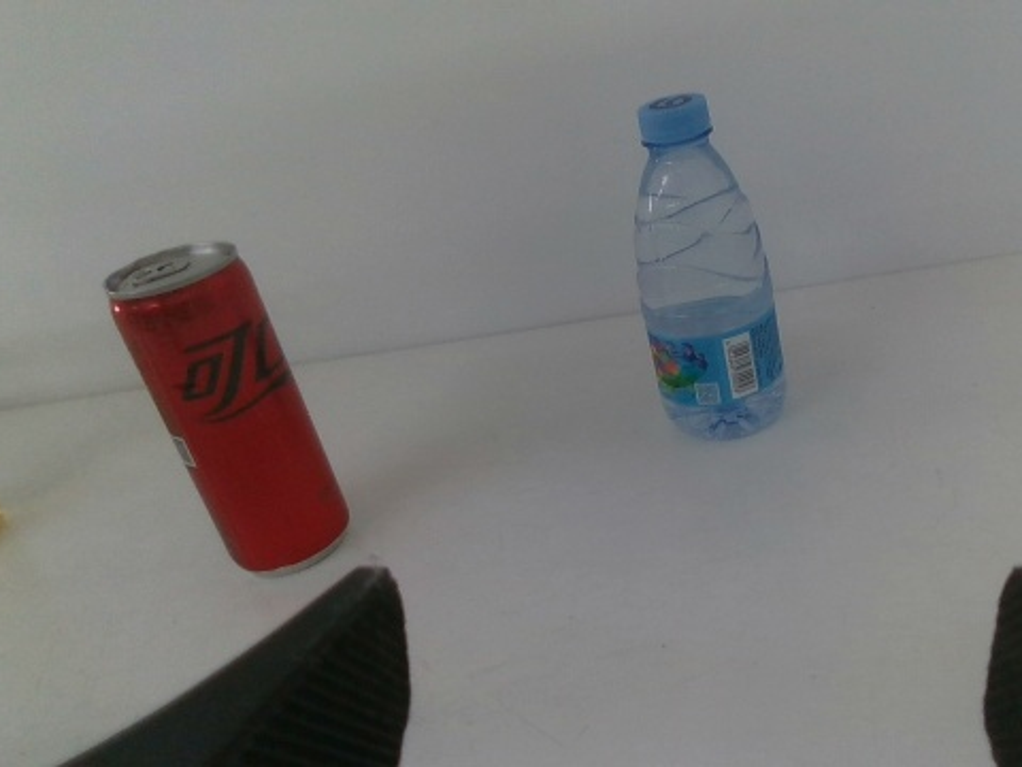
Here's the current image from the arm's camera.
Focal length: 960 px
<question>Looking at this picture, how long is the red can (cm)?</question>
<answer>Roughly 15.5 centimetres.</answer>
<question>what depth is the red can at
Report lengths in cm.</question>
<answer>Roughly 41.0 centimetres.</answer>
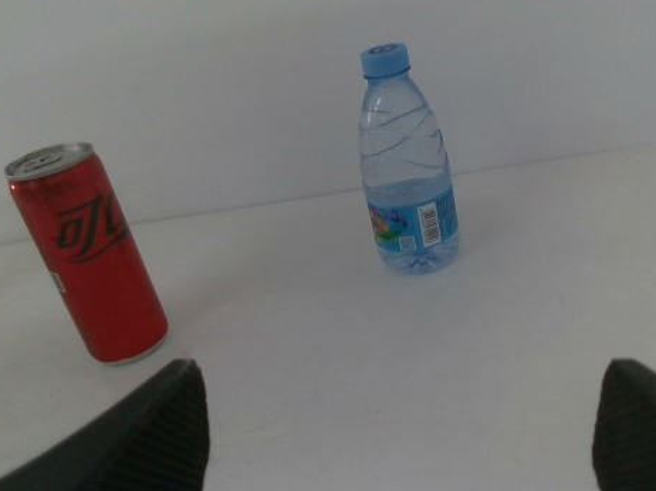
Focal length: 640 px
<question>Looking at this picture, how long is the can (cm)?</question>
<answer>Roughly 15.6 centimetres.</answer>
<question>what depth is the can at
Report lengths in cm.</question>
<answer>Roughly 41.1 centimetres.</answer>
